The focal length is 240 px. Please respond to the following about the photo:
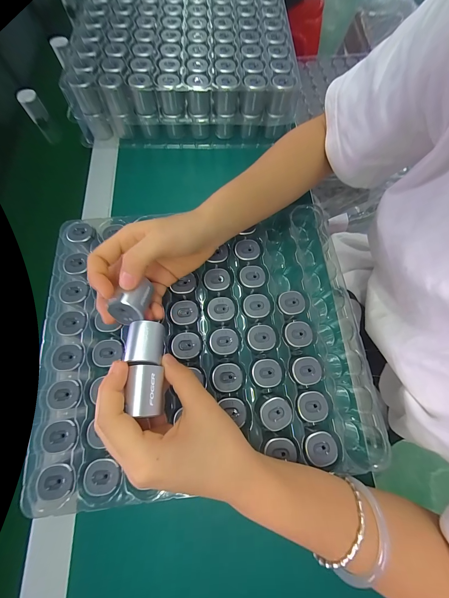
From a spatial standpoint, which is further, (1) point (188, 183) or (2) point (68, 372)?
(1) point (188, 183)

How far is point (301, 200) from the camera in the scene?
12.19 inches

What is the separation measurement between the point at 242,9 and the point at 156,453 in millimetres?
632

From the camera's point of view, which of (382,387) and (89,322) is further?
(382,387)

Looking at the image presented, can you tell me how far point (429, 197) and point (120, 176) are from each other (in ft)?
1.498

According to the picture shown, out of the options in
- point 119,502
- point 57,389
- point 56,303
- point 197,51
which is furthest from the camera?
point 197,51

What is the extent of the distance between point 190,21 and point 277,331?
1.663 ft

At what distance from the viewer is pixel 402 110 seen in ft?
0.613

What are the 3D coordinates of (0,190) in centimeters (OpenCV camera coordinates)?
(-108.2, -52.3, 115.1)

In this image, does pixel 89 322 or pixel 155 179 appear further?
pixel 155 179

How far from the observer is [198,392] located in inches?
7.02

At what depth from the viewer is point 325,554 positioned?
0.563ft

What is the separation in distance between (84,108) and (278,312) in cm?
40.5

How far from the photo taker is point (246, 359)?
0.242 m

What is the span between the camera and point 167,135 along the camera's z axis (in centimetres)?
38.3

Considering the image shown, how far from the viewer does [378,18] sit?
1.038 m

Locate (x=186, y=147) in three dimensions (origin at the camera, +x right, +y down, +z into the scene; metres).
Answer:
(-0.062, -0.248, 0.389)

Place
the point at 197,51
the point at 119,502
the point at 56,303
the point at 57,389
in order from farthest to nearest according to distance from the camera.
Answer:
1. the point at 197,51
2. the point at 56,303
3. the point at 57,389
4. the point at 119,502

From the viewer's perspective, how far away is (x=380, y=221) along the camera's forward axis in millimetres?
262

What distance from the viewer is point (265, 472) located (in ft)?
0.543

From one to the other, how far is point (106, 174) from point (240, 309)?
0.371 metres

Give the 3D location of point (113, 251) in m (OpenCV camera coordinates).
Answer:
(-0.095, -0.041, 0.205)

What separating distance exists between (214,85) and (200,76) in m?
0.030
